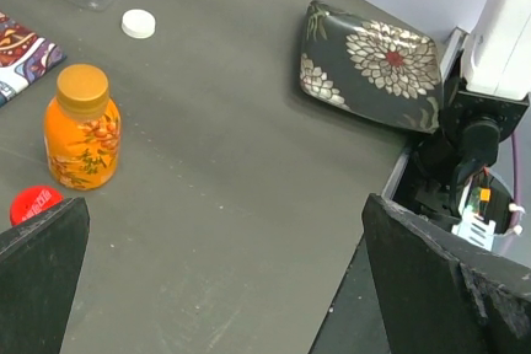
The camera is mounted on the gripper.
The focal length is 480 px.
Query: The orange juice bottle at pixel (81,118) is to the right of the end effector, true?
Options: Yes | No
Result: No
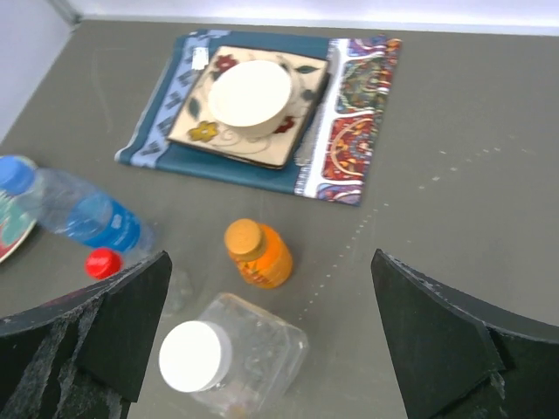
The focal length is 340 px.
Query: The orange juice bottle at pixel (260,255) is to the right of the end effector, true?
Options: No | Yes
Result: No
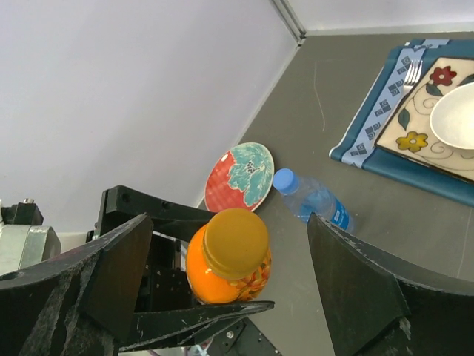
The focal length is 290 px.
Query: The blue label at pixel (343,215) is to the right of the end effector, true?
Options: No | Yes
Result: Yes
